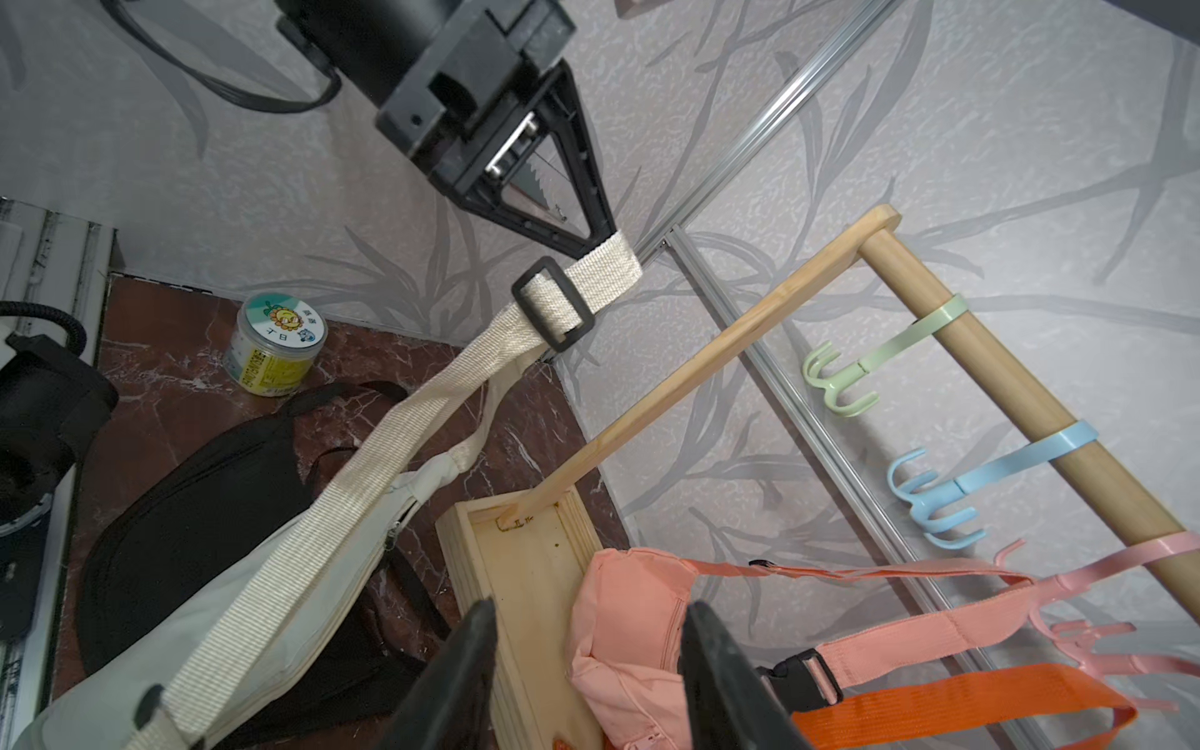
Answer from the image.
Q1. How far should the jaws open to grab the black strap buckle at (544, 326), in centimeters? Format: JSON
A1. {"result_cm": 2.5}

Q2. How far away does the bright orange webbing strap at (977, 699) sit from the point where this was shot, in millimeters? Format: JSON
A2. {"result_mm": 333}

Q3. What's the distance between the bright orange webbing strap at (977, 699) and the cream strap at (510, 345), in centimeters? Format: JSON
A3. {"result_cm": 44.9}

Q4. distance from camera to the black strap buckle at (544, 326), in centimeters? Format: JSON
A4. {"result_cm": 19.1}

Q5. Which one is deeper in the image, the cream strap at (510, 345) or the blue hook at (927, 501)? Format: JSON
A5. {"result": "blue hook"}

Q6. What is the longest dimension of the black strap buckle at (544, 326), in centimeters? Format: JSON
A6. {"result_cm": 3.7}

